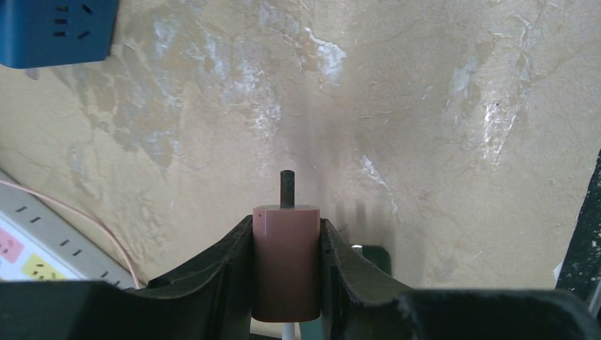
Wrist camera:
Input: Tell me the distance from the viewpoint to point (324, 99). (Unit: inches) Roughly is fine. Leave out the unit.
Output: 7
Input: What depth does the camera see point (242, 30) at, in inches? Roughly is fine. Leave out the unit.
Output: 7
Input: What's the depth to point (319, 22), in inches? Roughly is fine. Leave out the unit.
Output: 6
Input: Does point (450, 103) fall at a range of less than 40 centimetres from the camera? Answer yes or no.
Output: yes
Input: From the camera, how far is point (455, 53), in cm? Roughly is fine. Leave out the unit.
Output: 15
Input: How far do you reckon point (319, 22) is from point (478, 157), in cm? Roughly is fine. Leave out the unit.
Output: 12
